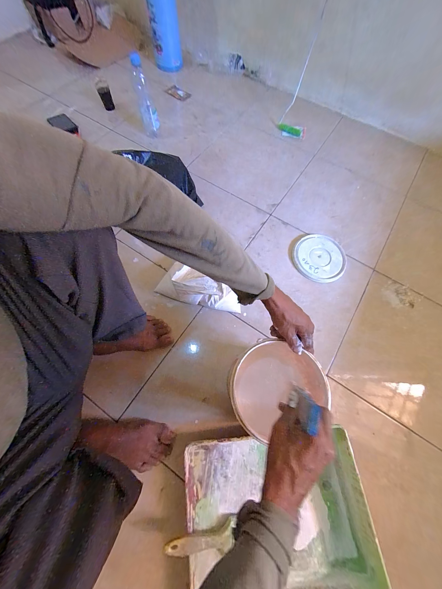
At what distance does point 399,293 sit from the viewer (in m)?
0.66

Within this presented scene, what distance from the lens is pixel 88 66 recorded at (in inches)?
43.46

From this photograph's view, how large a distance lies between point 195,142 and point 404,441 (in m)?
1.26

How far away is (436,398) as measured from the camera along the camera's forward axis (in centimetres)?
55.4

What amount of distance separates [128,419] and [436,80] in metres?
1.59

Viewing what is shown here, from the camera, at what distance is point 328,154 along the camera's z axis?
883 mm

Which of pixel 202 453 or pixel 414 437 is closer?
pixel 202 453

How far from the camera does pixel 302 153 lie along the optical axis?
883mm

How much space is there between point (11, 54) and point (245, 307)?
2046 mm

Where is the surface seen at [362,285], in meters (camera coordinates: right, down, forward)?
(0.463, -0.028, 0.666)

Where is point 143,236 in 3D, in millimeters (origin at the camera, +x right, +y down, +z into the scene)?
(-98, -74, 257)

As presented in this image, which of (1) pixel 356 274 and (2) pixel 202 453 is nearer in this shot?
(2) pixel 202 453

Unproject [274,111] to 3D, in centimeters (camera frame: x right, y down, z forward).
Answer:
(25.7, -88.7, 98.5)

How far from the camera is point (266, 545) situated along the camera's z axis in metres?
0.20

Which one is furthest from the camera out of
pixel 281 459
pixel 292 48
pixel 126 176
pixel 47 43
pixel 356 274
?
pixel 47 43

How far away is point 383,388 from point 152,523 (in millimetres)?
652

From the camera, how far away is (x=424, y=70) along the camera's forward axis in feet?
2.58

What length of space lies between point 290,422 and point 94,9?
2248mm

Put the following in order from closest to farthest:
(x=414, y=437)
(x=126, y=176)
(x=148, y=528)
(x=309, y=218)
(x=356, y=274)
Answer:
(x=126, y=176) → (x=148, y=528) → (x=414, y=437) → (x=356, y=274) → (x=309, y=218)

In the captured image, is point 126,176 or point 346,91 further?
point 346,91

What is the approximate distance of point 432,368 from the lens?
1.899 ft

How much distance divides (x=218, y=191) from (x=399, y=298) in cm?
73.5

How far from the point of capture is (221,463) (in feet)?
1.49
